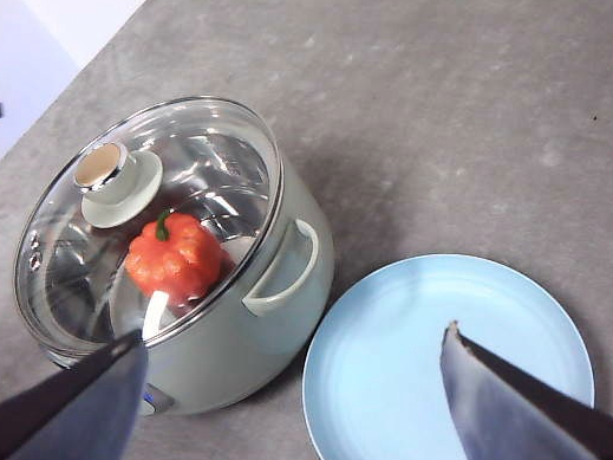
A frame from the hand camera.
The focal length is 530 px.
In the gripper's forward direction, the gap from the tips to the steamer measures 8.3 inches.
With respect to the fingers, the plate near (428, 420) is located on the right.
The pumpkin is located 12.3 inches from the end effector's fingertips.
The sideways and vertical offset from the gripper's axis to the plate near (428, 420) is 3.8 inches to the right and 7.4 inches down.
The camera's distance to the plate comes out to 15.2 inches.
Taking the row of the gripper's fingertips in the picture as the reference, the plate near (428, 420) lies below it.
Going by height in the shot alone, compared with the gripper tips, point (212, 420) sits lower.
